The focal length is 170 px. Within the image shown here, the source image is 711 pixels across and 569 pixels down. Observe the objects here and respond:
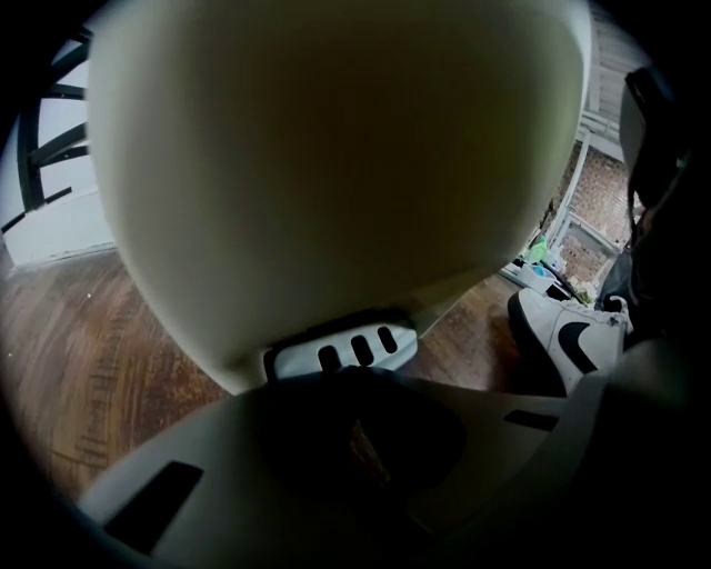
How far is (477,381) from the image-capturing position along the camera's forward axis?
0.133m

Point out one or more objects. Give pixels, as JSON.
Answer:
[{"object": "grey slotted foot pedal", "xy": [342, 351]}]

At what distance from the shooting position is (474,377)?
137mm

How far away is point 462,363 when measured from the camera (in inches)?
5.81

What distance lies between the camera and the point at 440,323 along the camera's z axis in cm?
19.2
